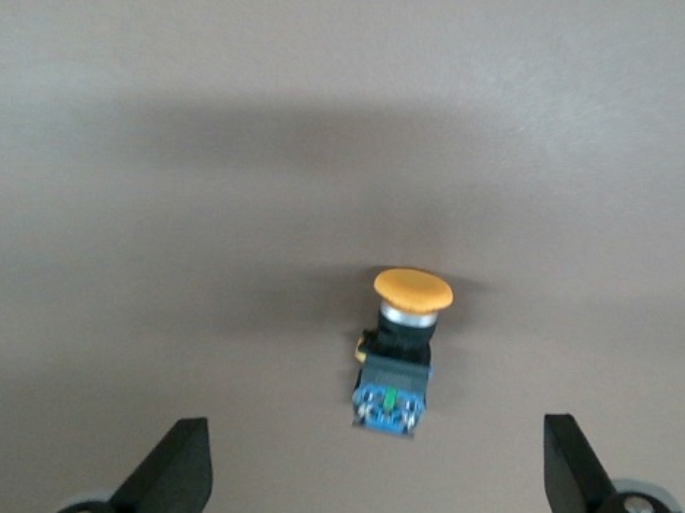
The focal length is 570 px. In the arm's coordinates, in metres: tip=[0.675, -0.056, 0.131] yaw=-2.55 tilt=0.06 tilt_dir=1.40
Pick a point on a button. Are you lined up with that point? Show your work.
Button: pixel (399, 356)
Going straight down, the gripper lands at: (399, 309)
Error right in the image ≈ 0.000 m
Error up in the image ≈ -0.025 m
Image right, in the arm's axes = (cos(yaw), sin(yaw)) = (cos(-2.55), sin(-2.55)) = (-0.830, -0.558)
Image up, in the arm's axes = (-sin(yaw), cos(yaw)) = (0.558, -0.830)
Move = error right · image right + error up · image up = 0.000 · (-0.830, -0.558) + (-0.025) · (0.558, -0.830) = (-0.014, 0.021) m
New position = tip + move = (0.675, -0.056) + (-0.014, 0.021) = (0.661, -0.035) m
Length of the move = √((-0.014)² + 0.021²) = 0.025 m
Lined up (within 0.02 m)? 0.025 ≥ 0.02, so no
